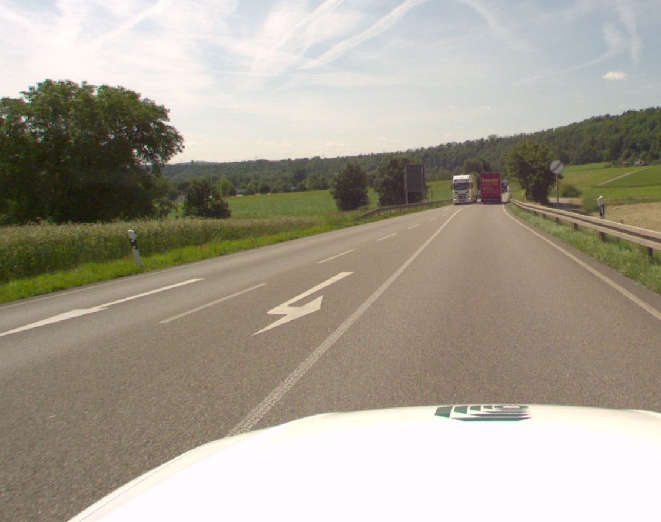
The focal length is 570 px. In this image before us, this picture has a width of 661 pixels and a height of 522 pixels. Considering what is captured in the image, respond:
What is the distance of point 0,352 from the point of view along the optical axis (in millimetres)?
7213

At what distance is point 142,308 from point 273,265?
4.79 metres

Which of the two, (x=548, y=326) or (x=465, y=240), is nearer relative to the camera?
(x=548, y=326)

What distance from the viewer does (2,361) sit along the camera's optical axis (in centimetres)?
673

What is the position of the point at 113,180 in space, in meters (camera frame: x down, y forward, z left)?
(-7.62, 58.24, 18.73)

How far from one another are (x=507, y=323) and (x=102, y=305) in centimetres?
641

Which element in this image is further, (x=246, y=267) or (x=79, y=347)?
(x=246, y=267)

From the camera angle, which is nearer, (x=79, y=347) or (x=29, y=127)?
(x=79, y=347)

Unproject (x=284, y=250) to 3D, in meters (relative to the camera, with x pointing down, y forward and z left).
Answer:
(-0.35, 18.07, 1.17)

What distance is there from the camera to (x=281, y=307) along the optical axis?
824 cm

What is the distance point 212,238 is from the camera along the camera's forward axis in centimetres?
2252

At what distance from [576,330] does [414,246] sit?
10163 millimetres

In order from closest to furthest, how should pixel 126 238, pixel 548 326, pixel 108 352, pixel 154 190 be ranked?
pixel 548 326, pixel 108 352, pixel 126 238, pixel 154 190

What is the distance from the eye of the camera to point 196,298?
31.8 ft

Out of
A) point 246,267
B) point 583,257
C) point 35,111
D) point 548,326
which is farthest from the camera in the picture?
point 35,111

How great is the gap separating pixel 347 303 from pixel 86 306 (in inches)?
165

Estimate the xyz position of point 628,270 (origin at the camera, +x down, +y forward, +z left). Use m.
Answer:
(0.22, 9.09, -5.14)

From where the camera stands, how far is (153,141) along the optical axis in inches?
2417

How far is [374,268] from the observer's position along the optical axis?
11.7m

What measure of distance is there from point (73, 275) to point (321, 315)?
25.6 feet

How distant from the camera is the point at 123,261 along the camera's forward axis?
1557 cm

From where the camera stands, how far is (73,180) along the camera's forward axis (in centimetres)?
5945

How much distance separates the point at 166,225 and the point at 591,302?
15675 millimetres
